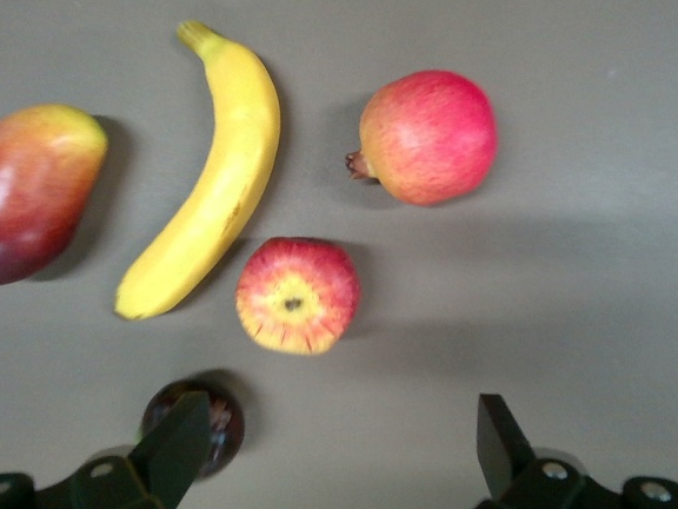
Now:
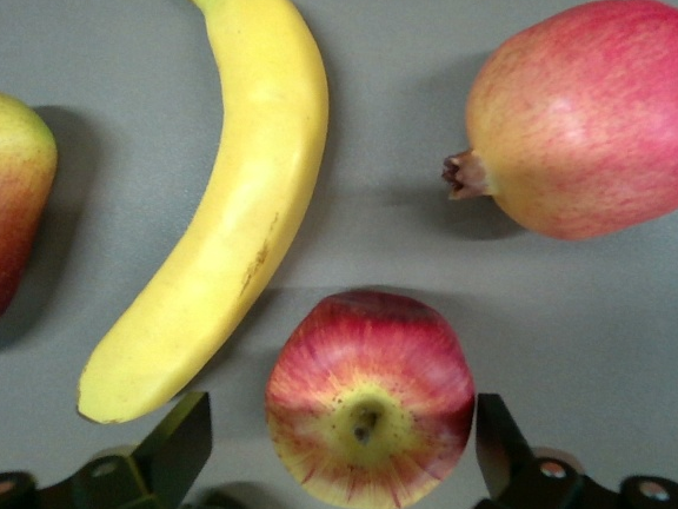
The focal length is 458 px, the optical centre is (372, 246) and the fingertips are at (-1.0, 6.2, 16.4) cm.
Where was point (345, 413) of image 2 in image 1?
[281, 295]
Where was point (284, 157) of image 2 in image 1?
[251, 152]
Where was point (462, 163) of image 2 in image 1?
[353, 157]
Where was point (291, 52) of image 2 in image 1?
[257, 90]
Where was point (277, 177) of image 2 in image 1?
[246, 164]
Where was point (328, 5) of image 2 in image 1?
[283, 58]
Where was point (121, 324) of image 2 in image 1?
[146, 252]
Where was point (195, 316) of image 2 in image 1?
[194, 247]
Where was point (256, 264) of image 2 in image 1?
[232, 215]
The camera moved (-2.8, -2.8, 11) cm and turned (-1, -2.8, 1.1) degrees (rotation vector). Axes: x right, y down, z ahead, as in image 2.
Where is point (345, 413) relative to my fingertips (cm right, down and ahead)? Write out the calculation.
In image 1: (281, 295)
Lens distortion: small
Without the rotation = (281, 295) rotated by (1, 2.8, -1.1) degrees = (305, 288)
Disparity in y = 288 - 413 = -125 px
Pixels from centre = 288 - 246 = 42 px
Depth = (focal length × move down - pixels from centre × move ahead) / disparity = (458 × (-2.8) - 42 × 11) / (-125) = (-1282.4 - 462) / (-125) = -1744.4 / (-125) = 14.0 cm
Right of the camera = (x - centre x) × depth / focal length = (345 - 372) × 14.0 / 458 = -0.8 cm
Down from the camera = (y - centre y) × depth / focal length = (413 - 246) × 14.0 / 458 = 5.1 cm
From the fingertips = (right, down, depth) - fingertips = (-0.8, 5.1, 14.0) - (-1.0, 6.2, 16.4) = (0.2, -1.1, -2.4) cm
Between the fingers? maybe
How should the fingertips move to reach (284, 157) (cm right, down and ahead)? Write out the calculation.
In image 1: (251, 152)
Lens distortion: small
Without the rotation = (251, 152) rotated by (1, 2.8, -1.1) degrees = (272, 147)
Disparity in x = 272 - 284 = -12 px
Pixels from centre = 272 - 372 = -100 px
Depth = (focal length × move right - pixels from centre × move ahead) / disparity = (458 × (-2.8) - (-100) × 11) / (-12) = (-1282.4 - (-1100)) / (-12) = -182.4 / (-12) = 15.2 cm
Right of the camera = (x - centre x) × depth / focal length = (284 - 372) × 15.2 / 458 = -2.9 cm
Down from the camera = (y - centre y) × depth / focal length = (157 - 246) × 15.2 / 458 = -3.0 cm
From the fingertips = (right, down, depth) - fingertips = (-2.9, -3.0, 15.2) - (-1.0, 6.2, 16.4) = (-1.9, -9.2, -1.2) cm
Between the fingers? no
